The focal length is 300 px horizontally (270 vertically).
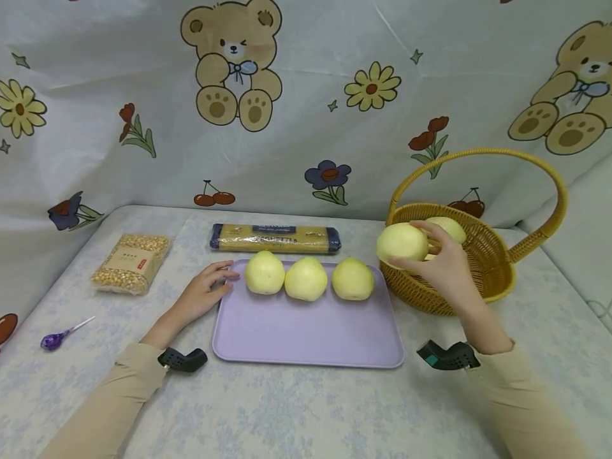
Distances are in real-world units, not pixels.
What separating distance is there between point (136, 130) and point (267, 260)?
0.402 metres

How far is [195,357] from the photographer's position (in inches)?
16.55

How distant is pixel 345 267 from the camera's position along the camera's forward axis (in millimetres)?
543

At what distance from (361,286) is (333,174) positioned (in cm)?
27.1

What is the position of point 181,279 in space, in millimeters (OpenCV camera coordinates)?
(-239, 107, 558)

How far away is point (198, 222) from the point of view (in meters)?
0.680

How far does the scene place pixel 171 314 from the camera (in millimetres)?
459

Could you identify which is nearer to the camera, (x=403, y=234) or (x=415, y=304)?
(x=403, y=234)

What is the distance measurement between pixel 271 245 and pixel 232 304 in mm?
156

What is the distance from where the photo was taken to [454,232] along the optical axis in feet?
2.038

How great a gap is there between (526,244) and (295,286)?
0.403 m

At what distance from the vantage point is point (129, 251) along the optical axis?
537 millimetres

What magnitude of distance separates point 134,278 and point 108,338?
0.111 metres

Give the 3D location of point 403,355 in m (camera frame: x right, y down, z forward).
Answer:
(0.151, 0.220, 0.483)

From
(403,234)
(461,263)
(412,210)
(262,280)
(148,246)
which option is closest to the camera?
(461,263)

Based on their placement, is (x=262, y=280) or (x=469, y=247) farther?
(x=469, y=247)

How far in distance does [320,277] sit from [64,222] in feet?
1.565

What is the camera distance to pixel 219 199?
0.705 m

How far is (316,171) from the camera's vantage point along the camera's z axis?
25.46 inches

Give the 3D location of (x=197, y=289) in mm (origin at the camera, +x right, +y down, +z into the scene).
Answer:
(-183, 113, 492)

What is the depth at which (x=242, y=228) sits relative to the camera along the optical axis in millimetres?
637

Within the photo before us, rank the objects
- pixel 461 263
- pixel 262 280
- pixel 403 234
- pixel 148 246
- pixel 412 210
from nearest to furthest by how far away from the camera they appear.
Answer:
pixel 461 263 < pixel 403 234 < pixel 262 280 < pixel 148 246 < pixel 412 210

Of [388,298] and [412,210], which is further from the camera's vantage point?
[412,210]
